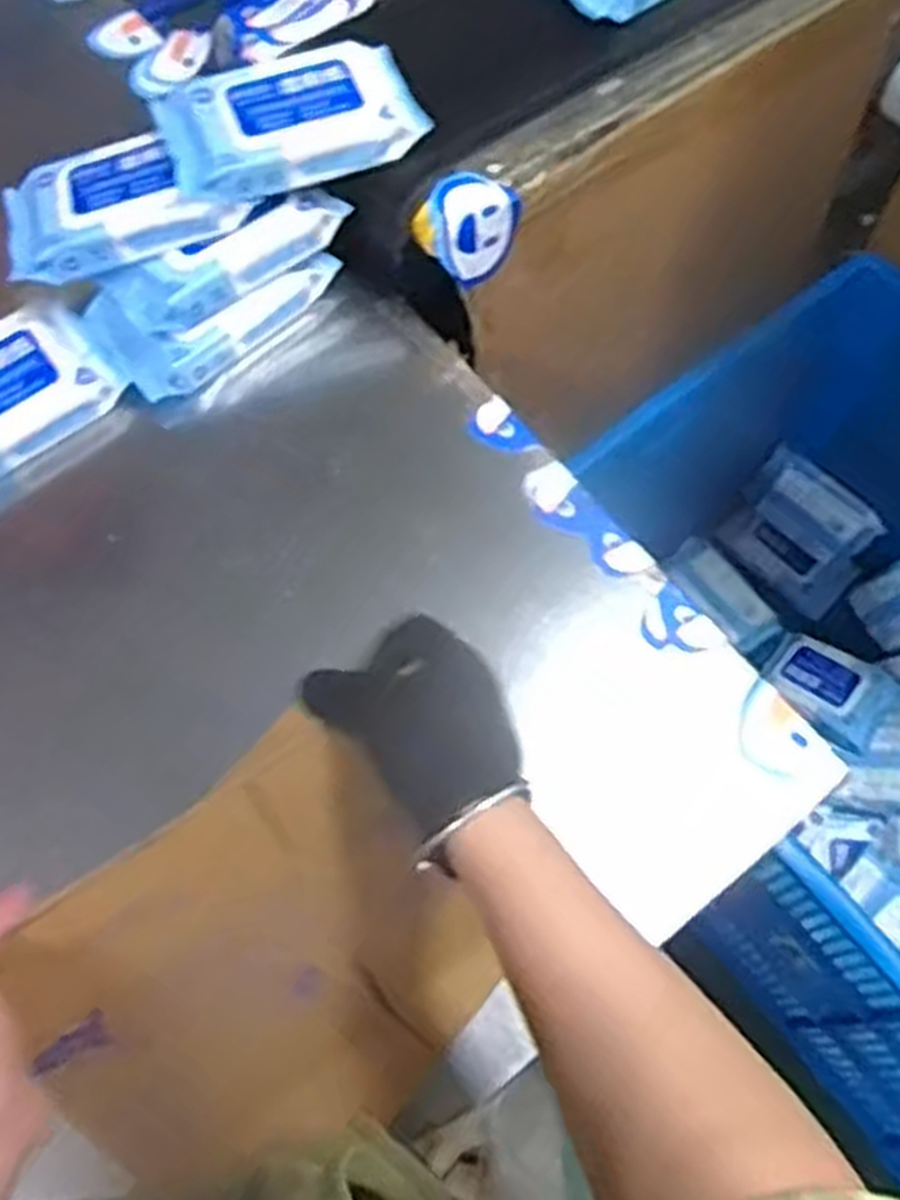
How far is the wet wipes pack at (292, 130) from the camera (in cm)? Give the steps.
Edge pixels: (168, 152), (410, 90)
True size ≈ 18.6 cm
Apparent size = √((410 - 168)² + (152 - 90)²) = 250 px
Focal length ≈ 1070 px
Depth = focal length · true size / apparent size = 1070 · 18.6 / 250 = 79.6 cm
